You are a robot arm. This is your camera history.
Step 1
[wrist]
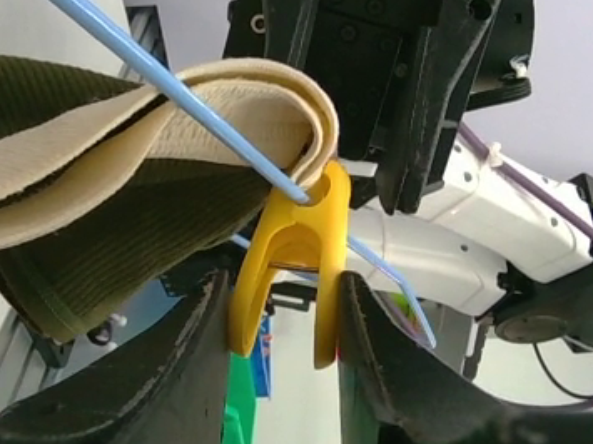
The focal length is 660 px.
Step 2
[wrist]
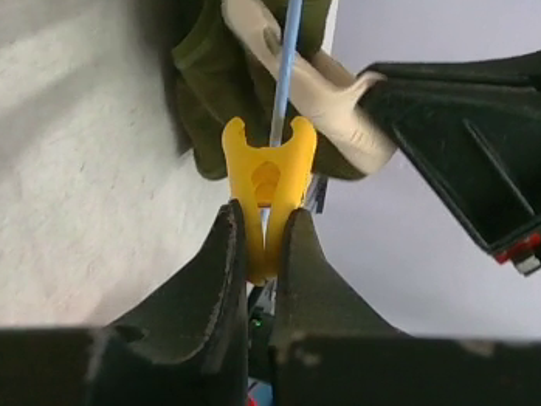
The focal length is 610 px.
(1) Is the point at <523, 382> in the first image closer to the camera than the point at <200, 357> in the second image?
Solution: No.
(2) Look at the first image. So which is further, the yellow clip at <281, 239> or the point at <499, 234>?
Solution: The point at <499, 234>.
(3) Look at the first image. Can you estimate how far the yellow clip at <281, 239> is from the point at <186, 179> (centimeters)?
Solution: 2.9 cm.
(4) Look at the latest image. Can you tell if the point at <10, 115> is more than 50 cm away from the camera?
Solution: No.
